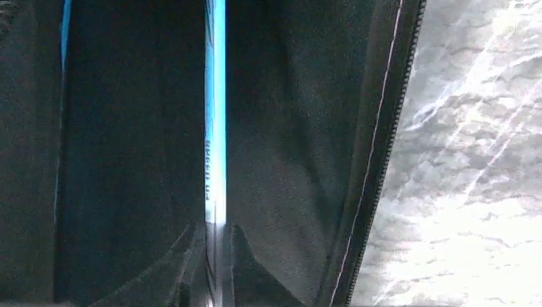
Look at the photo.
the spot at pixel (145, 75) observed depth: 23 cm
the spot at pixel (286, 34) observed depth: 22 cm
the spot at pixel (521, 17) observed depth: 19 cm
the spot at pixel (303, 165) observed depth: 22 cm
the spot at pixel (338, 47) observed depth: 21 cm
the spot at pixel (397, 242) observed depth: 22 cm
